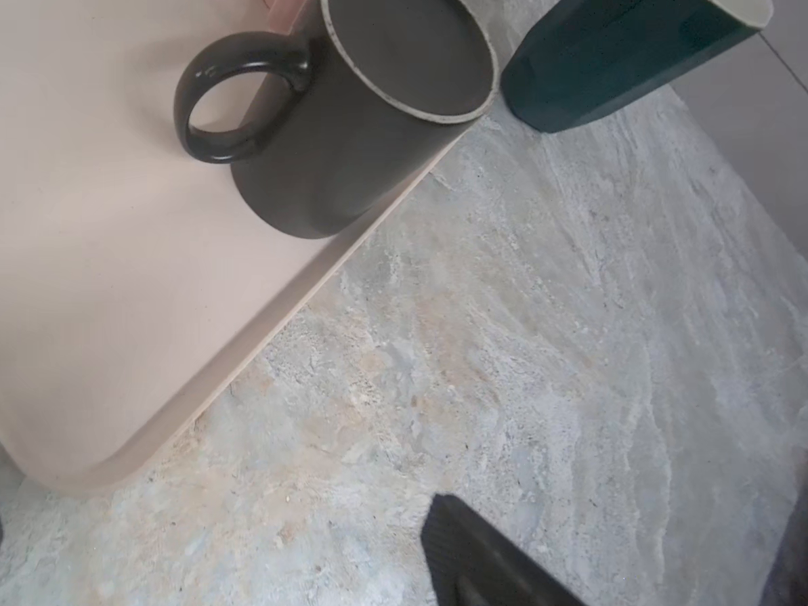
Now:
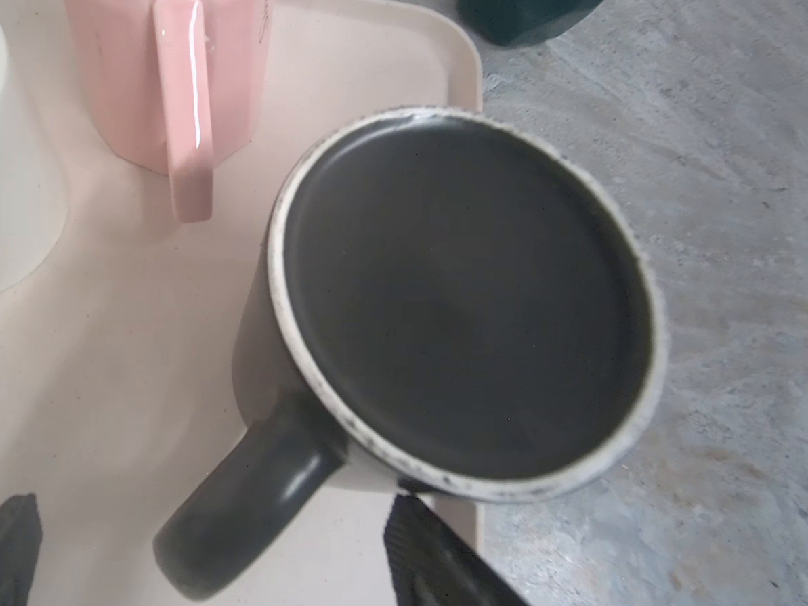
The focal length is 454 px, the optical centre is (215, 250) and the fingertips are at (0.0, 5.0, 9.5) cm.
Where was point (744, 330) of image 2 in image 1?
[543, 343]
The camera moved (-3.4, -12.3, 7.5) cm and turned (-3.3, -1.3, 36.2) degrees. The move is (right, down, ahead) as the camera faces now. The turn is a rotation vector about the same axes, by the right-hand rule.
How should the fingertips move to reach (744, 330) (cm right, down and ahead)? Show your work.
Match in image 1: (543, 343)
Lens distortion: small
Without the rotation = (543, 343) rotated by (3.3, 1.3, -36.2) degrees = (543, 101)
Parallax in y = 101 − 330 = -229 px
Pixels from centre = 101 − 250 = -149 px
Depth = (focal length × move down − pixels from centre × move ahead) ÷ parallax = (454 × (-12.3) − (-149) × 7.5) ÷ (-229) = (-5584.2 − (-1117.5)) ÷ (-229) = -4466.7 ÷ (-229) = 19.5 cm
Right of the camera ≈ 22.9 cm
Down from the camera ≈ 3.2 cm
Offset = (right, down, depth) − fingertips = (22.9, 3.2, 19.5) − (0.0, 5.0, 9.5) = (22.9, -1.8, 10.0) cm
Would closing now pinch that exact spot? no
